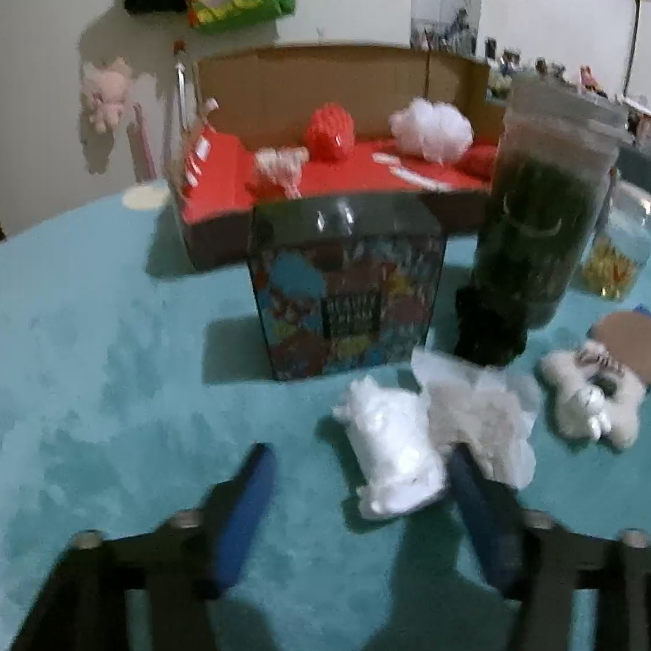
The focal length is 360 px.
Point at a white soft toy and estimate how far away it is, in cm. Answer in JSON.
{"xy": [399, 460], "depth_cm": 10.9}
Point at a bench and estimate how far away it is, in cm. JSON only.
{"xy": [66, 362], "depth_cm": 15.2}
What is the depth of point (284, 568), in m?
0.10
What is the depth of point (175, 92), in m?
0.84
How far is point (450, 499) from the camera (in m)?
0.12
